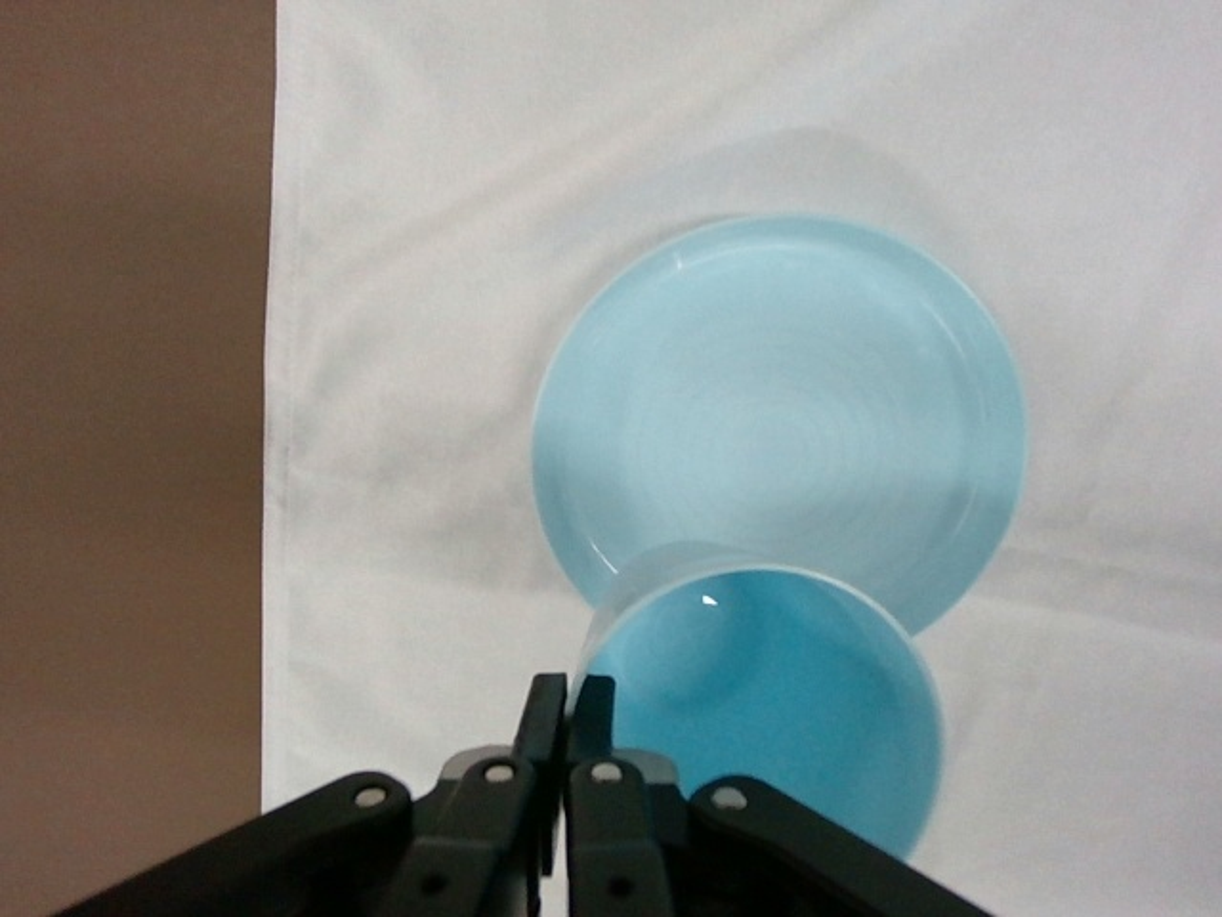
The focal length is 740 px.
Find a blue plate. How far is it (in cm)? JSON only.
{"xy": [787, 390], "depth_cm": 28.5}
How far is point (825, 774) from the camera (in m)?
0.186
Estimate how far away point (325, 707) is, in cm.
35.1
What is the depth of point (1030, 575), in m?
0.306
